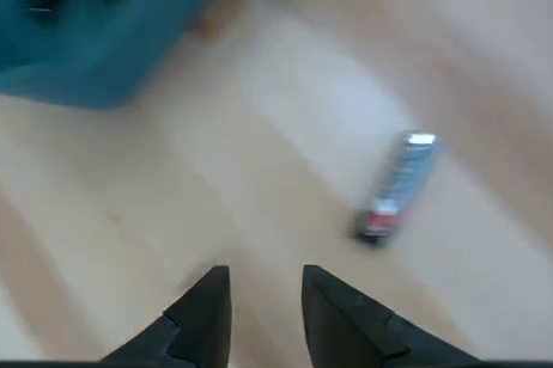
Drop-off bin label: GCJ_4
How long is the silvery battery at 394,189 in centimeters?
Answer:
5.2 centimeters
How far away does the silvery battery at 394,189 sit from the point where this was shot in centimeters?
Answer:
16.3 centimeters
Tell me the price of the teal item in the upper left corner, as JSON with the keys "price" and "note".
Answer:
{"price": null, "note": "The price can't be told from the photo."}
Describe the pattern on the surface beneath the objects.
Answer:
The surface has a pale wood look with broad diagonal bands of lighter and darker tan.
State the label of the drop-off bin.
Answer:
The drop-off bin's label is GCJ_4.
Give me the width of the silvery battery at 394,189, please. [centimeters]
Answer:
1.5 centimeters
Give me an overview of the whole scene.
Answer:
A light wooden surface fills most of the view, with a small cylindrical object lying on it to the right. Part of a teal container shows in the upper left corner, and two dark gripper fingers reach in from the bottom. The picture is rather blurry.
